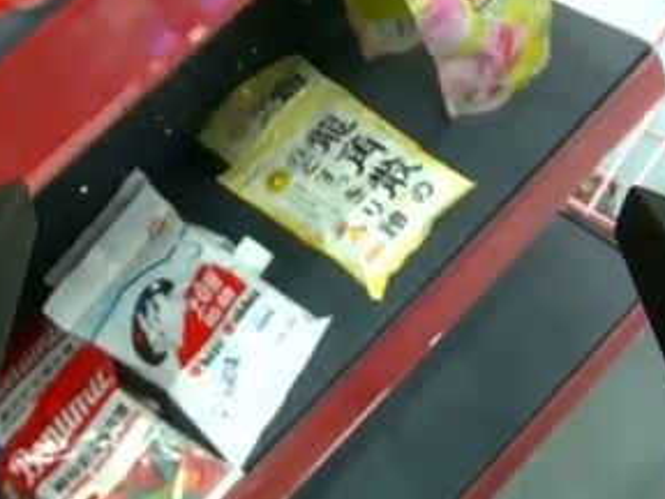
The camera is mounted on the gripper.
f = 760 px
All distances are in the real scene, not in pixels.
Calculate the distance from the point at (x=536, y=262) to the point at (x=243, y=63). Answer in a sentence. In the real scene, the point at (x=536, y=262) and the point at (x=243, y=63) are separated by 50.5 centimeters, point to point.
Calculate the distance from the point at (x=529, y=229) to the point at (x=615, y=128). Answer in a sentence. In the real scene, the point at (x=529, y=229) and the point at (x=615, y=128) are separated by 12.4 centimeters, point to point.
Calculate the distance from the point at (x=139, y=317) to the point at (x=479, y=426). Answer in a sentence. In the real scene, the point at (x=139, y=317) and the point at (x=479, y=426) are separated by 50.5 centimeters, point to point.
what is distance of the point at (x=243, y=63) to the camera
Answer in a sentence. In this image, the depth of the point at (x=243, y=63) is roughly 75.1 centimeters.
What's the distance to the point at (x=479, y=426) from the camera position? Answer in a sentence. The distance from the camera to the point at (x=479, y=426) comes out to 96.2 centimeters.
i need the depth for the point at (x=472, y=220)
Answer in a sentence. The camera is separated from the point at (x=472, y=220) by 65.4 centimeters.
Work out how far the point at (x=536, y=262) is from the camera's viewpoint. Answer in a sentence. In this image, the depth of the point at (x=536, y=262) is roughly 104.3 centimeters.
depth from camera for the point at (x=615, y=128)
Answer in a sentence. The distance between the lens and the point at (x=615, y=128) is 70.2 centimeters.
